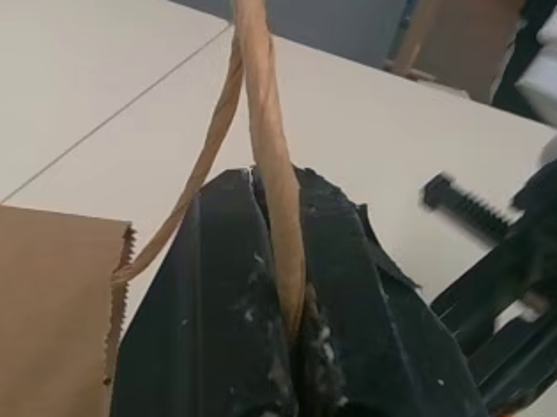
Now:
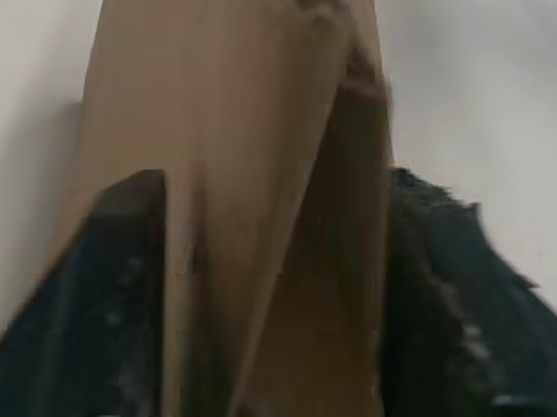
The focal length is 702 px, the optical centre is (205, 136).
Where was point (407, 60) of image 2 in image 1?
hidden
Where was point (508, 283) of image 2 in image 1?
on the gripper
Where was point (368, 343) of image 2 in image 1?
on the gripper
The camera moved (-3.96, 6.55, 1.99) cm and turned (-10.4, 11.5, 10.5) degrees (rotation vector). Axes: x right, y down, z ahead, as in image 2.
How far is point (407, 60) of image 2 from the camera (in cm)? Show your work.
In image 1: hidden, so can't triangulate
Estimated depth ≈ 34.4 cm
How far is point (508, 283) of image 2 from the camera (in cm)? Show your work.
In image 1: it moves with the camera, so can't triangulate
Estimated depth ≈ 6.6 cm
